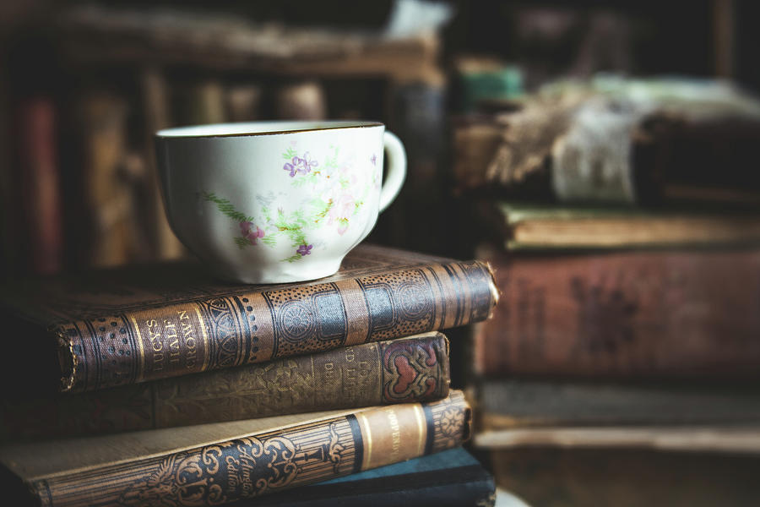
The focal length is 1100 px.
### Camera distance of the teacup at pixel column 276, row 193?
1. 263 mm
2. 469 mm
2

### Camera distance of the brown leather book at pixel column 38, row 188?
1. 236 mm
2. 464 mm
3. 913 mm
3

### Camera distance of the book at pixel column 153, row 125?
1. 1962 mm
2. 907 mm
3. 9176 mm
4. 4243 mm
2

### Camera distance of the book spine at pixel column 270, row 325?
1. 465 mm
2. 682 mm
1

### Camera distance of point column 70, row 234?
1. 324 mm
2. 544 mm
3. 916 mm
3

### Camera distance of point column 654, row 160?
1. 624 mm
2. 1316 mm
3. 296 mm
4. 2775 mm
1

